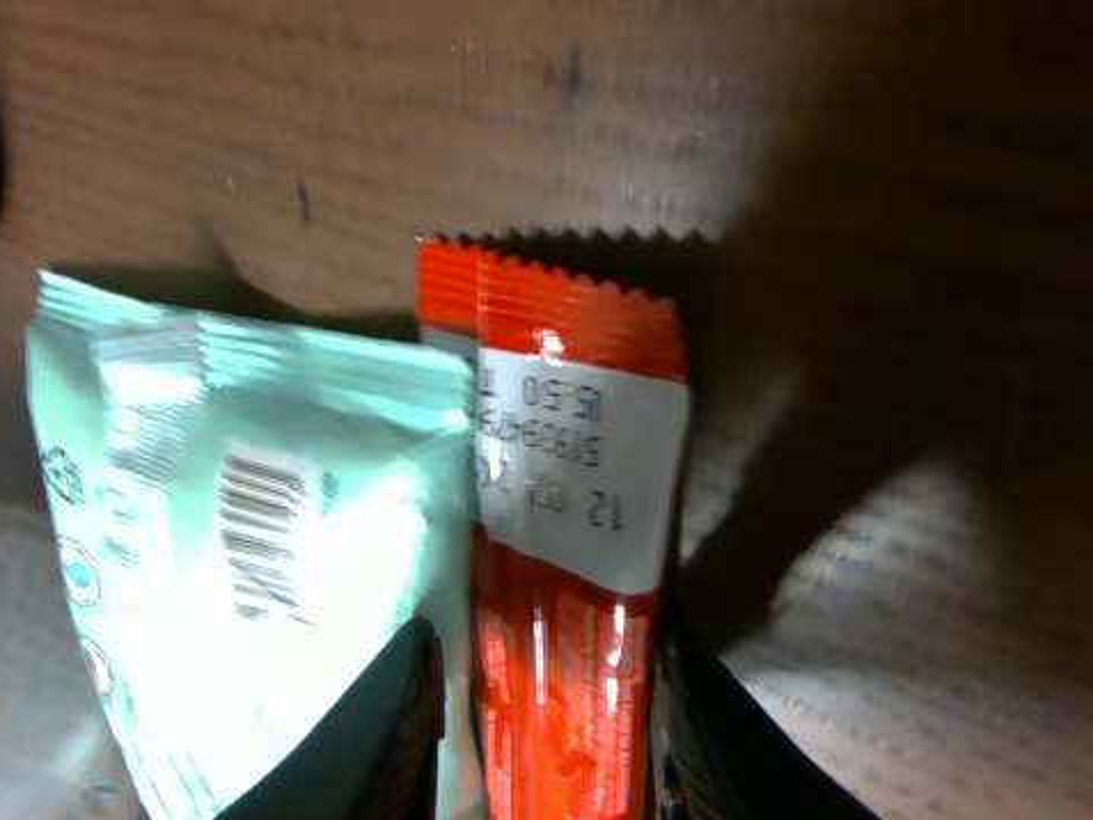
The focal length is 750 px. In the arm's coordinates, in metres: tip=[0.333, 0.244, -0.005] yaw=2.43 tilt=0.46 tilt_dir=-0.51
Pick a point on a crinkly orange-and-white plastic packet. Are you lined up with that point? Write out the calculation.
Crinkly orange-and-white plastic packet: at (580, 356)
Going straight down, the gripper lands at: (535, 681)
Error right in the picture: about 0.003 m
Error up in the picture: about 0.045 m
Picture right, in the arm's axes = (cos(yaw), sin(yaw)) = (cos(2.43), sin(2.43)) = (-0.757, 0.653)
Picture up, in the arm's axes = (-sin(yaw), cos(yaw)) = (-0.653, -0.757)
Move = error right * picture right + error up * picture up = 0.003 * (-0.757, 0.653) + 0.045 * (-0.653, -0.757) = (-0.032, -0.032) m
Goal = tip + move = (0.333, 0.244) + (-0.032, -0.032) = (0.301, 0.212) m
Distance to move = sqrt((-0.032)^2 + (-0.032)^2) = 0.045 m
Lined up (within 0.02 m)? 0.045 >= 0.02, so no
